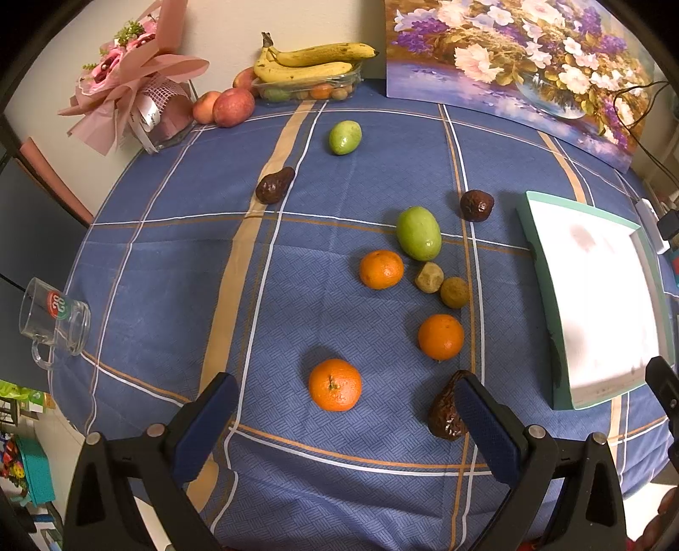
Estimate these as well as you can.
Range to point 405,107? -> 32.2 centimeters.
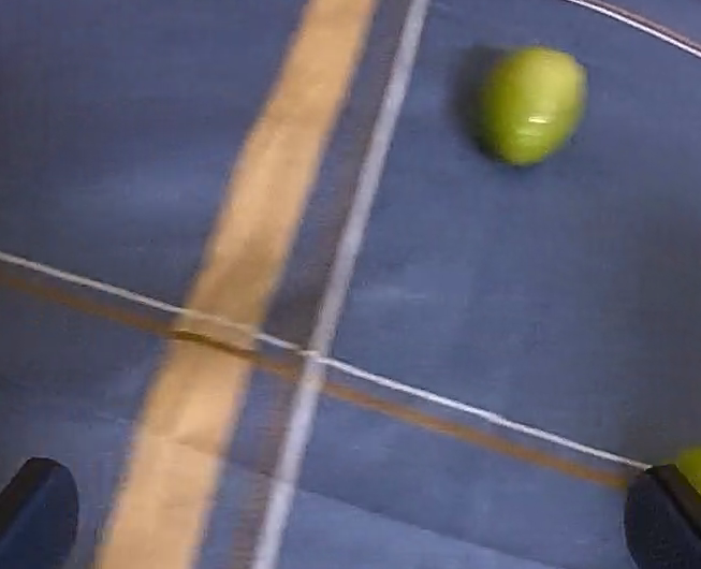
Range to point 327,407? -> 19.5 centimeters.
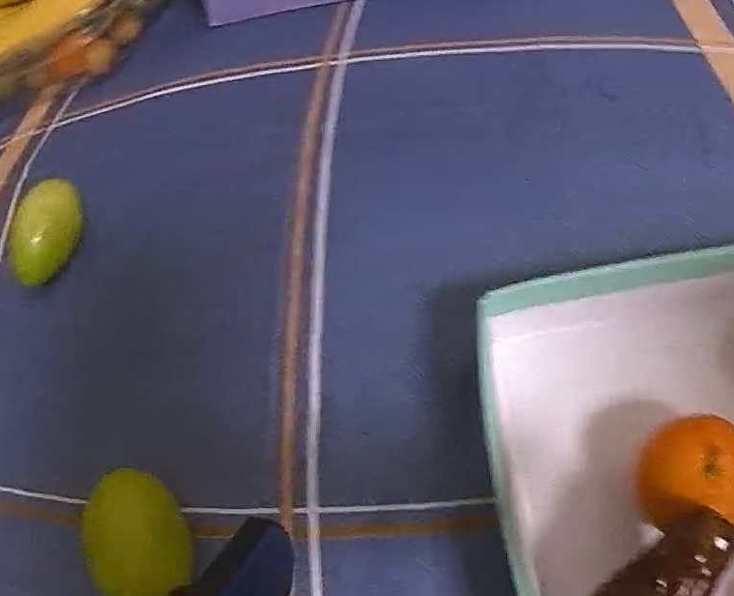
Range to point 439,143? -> 25.2 centimeters.
